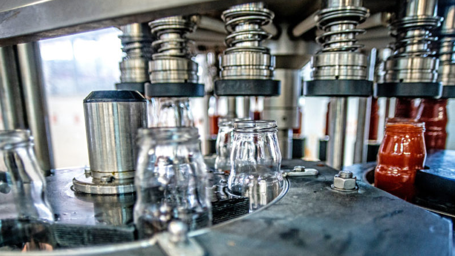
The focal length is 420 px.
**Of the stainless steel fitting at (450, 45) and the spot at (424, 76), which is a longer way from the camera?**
The more distant is the stainless steel fitting at (450, 45).

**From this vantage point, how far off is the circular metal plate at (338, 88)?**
The circular metal plate at (338, 88) sits about 0.496 metres away.

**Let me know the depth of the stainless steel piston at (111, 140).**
It's roughly 0.455 metres from the lens.

